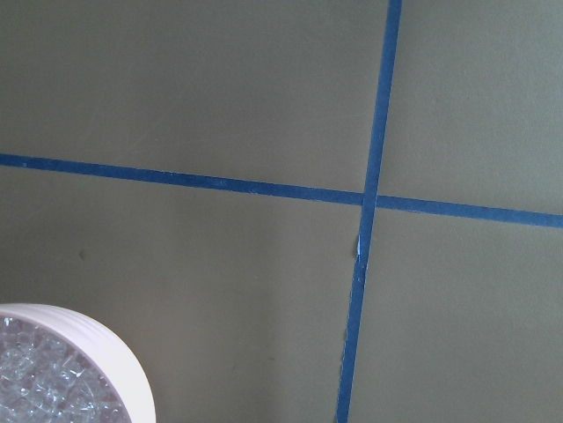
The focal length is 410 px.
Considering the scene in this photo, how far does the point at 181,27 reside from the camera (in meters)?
0.329

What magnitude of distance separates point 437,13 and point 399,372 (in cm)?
28.6

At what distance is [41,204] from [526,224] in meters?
0.397

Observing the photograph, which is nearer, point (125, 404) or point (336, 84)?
point (125, 404)

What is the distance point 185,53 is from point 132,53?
4.4 cm

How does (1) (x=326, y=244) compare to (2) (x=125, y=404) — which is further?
(1) (x=326, y=244)

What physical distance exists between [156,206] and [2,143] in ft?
0.472

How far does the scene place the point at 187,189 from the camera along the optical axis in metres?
0.335

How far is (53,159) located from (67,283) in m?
0.106

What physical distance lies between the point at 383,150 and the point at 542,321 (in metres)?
0.185

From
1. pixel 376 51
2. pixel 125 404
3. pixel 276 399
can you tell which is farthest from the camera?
pixel 276 399

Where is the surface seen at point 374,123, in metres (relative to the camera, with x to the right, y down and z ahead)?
(0.073, -0.068, 0.322)

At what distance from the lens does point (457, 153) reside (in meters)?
0.319

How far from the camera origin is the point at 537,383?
32.5 centimetres

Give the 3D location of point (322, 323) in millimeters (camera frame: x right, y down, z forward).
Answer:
(33, 93, 334)

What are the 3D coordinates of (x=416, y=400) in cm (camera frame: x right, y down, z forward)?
(11.0, 15.5, 33.2)

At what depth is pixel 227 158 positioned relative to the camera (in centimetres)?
33.2

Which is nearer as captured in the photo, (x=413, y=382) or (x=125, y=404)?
(x=125, y=404)

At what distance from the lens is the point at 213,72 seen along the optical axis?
1.079 ft

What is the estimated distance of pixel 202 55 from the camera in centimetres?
32.9

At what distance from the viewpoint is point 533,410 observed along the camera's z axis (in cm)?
32.6

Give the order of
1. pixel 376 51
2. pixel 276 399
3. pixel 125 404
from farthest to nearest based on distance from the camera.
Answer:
pixel 276 399 → pixel 376 51 → pixel 125 404

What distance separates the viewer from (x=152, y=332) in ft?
1.128
